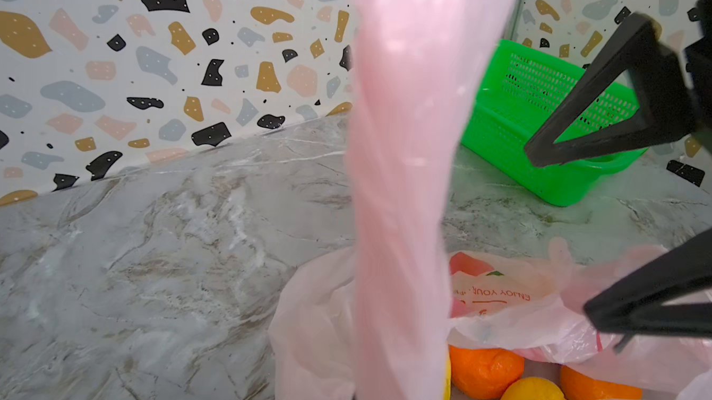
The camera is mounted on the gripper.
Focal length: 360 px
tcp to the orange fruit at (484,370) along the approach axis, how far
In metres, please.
around 0.143 m
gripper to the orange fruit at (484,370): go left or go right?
right
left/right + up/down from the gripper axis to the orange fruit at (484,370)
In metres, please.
right: 0.082 m, down: 0.177 m
